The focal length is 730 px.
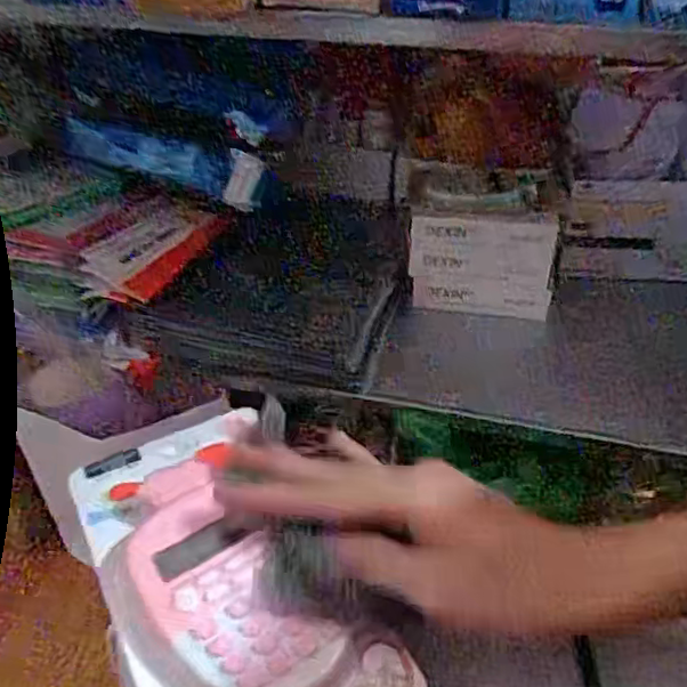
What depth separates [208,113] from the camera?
75.0 cm

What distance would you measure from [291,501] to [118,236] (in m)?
0.500

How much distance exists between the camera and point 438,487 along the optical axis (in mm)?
283

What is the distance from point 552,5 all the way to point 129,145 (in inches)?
19.16

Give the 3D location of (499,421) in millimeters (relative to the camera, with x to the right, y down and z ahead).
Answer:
(144, 72, 669)

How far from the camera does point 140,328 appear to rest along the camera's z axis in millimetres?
729

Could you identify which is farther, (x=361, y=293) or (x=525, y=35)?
(x=361, y=293)

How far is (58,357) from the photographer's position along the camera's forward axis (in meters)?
0.713

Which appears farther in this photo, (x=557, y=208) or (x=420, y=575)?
(x=557, y=208)

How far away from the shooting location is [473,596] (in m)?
0.270

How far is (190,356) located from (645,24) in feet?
1.628

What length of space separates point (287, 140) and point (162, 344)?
0.810 ft

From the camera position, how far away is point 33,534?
2.606 feet

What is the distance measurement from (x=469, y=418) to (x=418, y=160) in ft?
1.059

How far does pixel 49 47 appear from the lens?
701 mm

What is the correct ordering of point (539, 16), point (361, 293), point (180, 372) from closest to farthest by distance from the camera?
point (539, 16) → point (180, 372) → point (361, 293)

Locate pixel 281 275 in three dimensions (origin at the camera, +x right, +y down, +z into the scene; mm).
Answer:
(-68, -74, 794)

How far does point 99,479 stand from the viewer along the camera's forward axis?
0.341 meters

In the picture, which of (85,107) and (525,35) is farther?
(85,107)

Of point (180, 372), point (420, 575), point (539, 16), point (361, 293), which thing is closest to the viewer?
point (420, 575)

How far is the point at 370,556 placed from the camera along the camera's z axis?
0.907ft

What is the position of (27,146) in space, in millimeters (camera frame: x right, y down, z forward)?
(-314, -196, 723)

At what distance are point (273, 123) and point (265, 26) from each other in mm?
232
